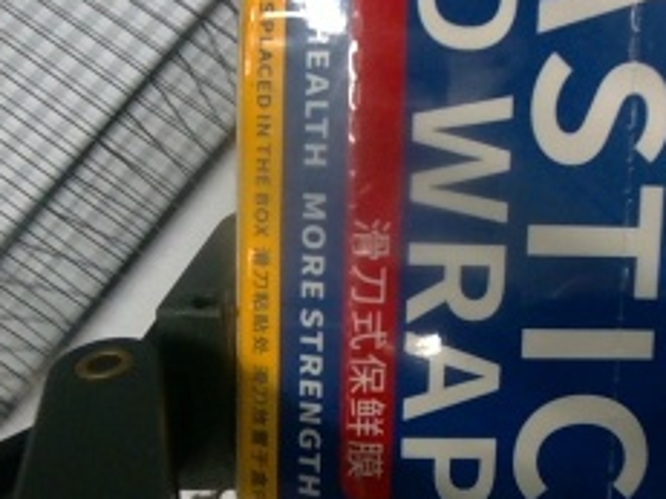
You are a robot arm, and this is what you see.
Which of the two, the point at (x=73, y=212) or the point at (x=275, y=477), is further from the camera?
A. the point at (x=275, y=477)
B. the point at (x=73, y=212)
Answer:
B.
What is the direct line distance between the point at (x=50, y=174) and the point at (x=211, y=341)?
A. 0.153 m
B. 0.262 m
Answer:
B.
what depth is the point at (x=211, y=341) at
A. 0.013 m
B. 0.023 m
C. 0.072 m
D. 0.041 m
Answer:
C.
